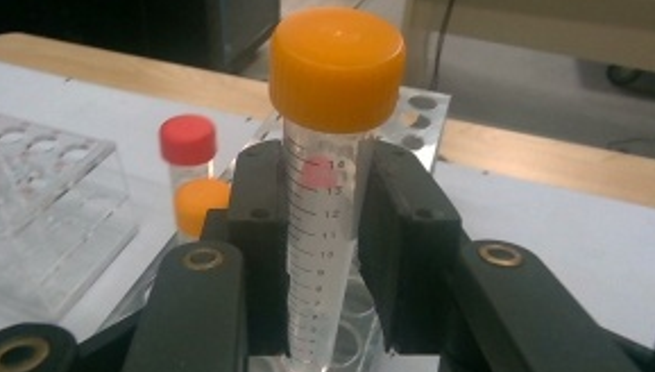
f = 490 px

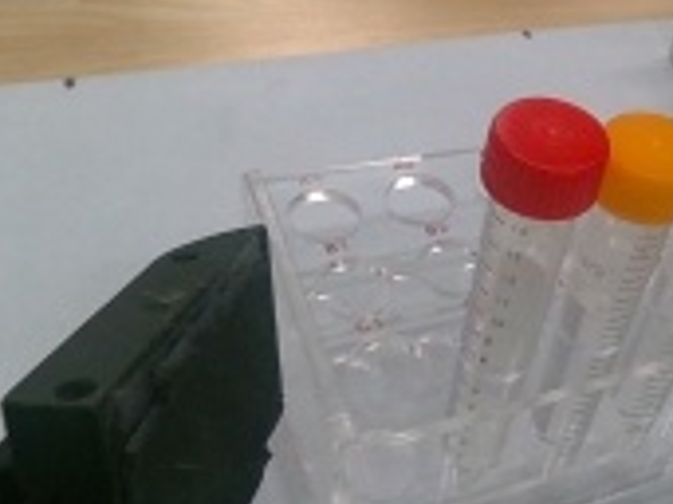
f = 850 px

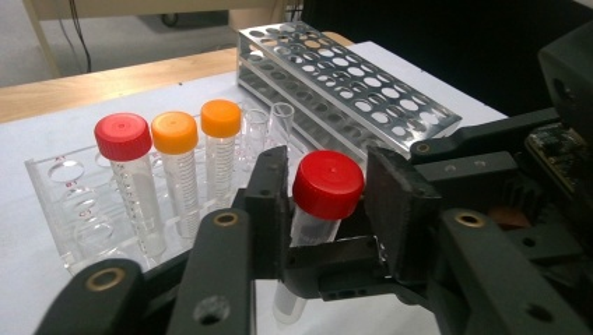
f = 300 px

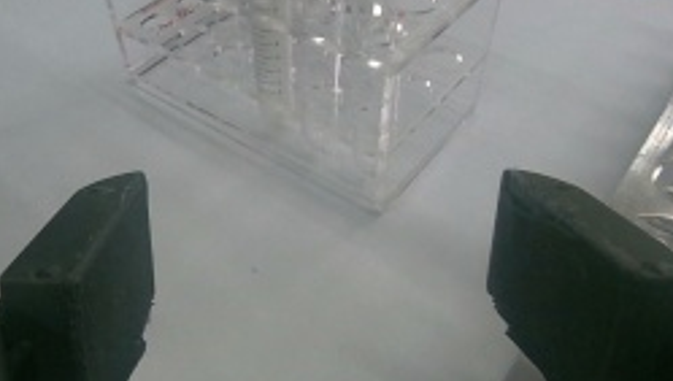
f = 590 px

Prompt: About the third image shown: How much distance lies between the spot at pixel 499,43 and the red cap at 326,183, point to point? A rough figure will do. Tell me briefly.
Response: It's about 104 centimetres.

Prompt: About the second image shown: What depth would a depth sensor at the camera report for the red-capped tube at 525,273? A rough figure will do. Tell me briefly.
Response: Maybe 15 centimetres.

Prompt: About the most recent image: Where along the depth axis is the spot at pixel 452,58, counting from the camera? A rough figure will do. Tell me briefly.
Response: Maybe 26 centimetres.

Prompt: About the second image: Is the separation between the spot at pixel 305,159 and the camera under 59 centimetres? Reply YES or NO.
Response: YES

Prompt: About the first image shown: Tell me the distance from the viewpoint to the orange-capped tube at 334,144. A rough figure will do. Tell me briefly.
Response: The orange-capped tube at 334,144 sits about 8 centimetres away.

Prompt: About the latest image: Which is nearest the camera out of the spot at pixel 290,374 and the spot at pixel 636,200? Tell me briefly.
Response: the spot at pixel 636,200

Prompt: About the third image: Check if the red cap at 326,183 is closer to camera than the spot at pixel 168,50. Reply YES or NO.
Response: YES

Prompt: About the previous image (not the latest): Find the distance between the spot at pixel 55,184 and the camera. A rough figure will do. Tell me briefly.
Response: About 17 centimetres.

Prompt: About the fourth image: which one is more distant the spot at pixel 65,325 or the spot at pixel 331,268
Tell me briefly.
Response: The spot at pixel 331,268 is farther.

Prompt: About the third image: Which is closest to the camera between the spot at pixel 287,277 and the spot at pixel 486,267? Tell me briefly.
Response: The spot at pixel 486,267, by the look of it.

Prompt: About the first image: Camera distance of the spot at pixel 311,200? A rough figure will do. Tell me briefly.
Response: 9 centimetres, roughly.

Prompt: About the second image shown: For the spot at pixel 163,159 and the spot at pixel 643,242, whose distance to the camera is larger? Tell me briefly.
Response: I think the spot at pixel 163,159.

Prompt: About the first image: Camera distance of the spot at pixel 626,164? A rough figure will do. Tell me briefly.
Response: It's roughly 44 centimetres from the lens.

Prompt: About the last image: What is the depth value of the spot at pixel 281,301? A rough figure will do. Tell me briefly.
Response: Roughly 21 centimetres from the viewpoint.

